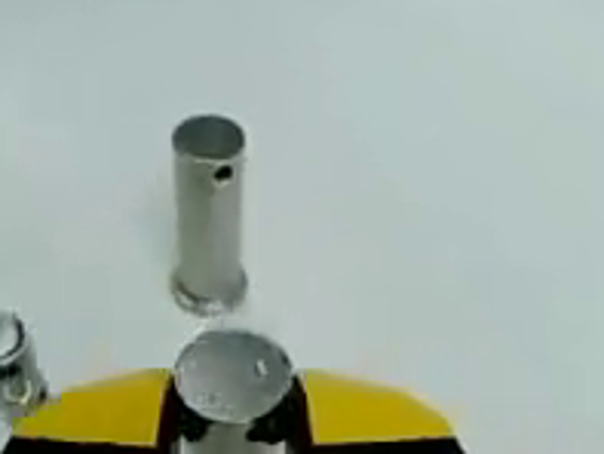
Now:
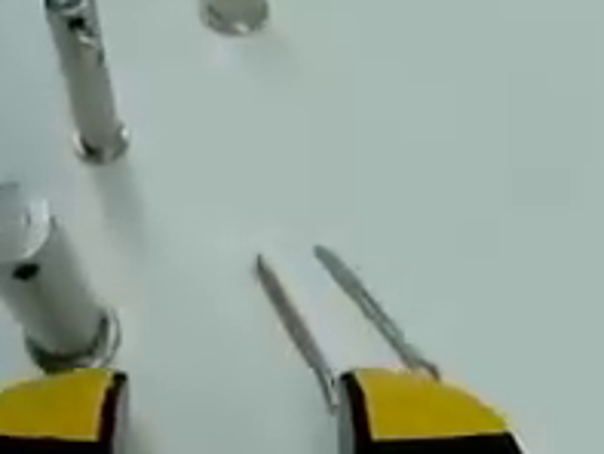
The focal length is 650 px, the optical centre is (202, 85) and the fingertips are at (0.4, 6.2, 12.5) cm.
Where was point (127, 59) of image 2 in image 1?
[79, 357]
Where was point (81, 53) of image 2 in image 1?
[9, 398]
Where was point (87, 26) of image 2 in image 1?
[22, 372]
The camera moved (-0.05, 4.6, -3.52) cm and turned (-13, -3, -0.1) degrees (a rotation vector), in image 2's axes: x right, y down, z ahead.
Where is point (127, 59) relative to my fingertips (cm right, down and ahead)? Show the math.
In image 1: (79, 357)
Lens distortion: too large to triangulate
Depth by eye ≈ 23.9 cm
Right of the camera = (x − centre x) × depth ÷ focal length = (127 − 202) × 23.9 ÷ 650 = -2.8 cm
Down from the camera = (y − centre y) × depth ÷ focal length = (59 − 85) × 23.9 ÷ 650 = -1.0 cm
From the fingertips = (right, down, depth) − fingertips = (-2.8, -1.0, 23.9) − (0.4, 6.2, 12.5) = (-3.2, -7.2, 11.4) cm
Between the fingers? no
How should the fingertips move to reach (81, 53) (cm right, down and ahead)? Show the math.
In image 1: (9, 398)
Lens distortion: too large to triangulate
Depth by eye ≈ 17.3 cm
Right of the camera = (x − centre x) × depth ÷ focal length = (81 − 202) × 17.3 ÷ 650 = -3.2 cm
Down from the camera = (y − centre y) × depth ÷ focal length = (53 − 85) × 17.3 ÷ 650 = -0.9 cm
From the fingertips = (right, down, depth) − fingertips = (-3.2, -0.9, 17.3) − (0.4, 6.2, 12.5) = (-3.6, -7.1, 4.8) cm
Between the fingers? no
